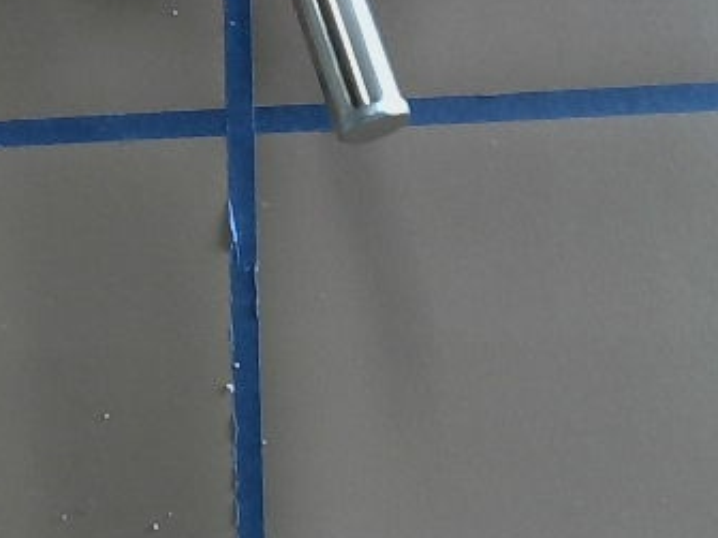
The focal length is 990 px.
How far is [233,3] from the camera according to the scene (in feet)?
1.155

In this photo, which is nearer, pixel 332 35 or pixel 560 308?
pixel 332 35

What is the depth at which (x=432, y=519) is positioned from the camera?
0.348 m

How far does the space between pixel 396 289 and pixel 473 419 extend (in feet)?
0.170

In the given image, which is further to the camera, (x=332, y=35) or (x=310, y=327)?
(x=310, y=327)

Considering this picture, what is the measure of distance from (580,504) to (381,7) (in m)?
0.186

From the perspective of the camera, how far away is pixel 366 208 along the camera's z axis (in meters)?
0.349

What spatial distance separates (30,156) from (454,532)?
202mm

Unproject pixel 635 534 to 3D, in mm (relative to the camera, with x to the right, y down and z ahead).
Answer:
(93, 89, 344)

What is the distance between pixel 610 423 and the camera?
13.56 inches

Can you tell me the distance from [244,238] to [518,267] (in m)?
0.097

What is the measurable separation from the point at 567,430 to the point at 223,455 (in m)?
0.120

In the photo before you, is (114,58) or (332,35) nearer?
(332,35)

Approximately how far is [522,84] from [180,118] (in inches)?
4.83

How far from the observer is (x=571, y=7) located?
0.344 m

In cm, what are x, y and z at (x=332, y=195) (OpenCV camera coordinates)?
(-1.0, -2.6, 35.0)

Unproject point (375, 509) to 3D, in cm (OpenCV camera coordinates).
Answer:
(0.5, 8.3, 35.0)

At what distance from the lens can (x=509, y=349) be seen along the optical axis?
13.64 inches

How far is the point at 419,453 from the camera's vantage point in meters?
0.349

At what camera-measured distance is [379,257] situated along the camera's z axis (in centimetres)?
34.9

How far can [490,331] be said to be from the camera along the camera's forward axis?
1.138ft
